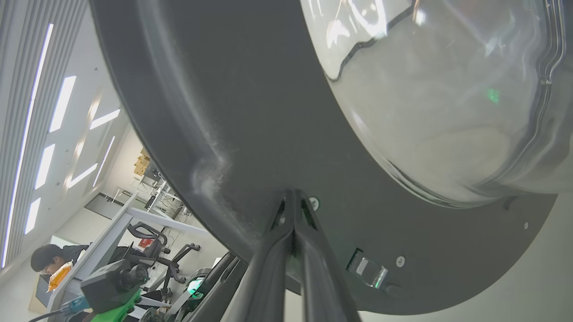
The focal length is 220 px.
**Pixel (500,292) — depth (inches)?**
17 inches

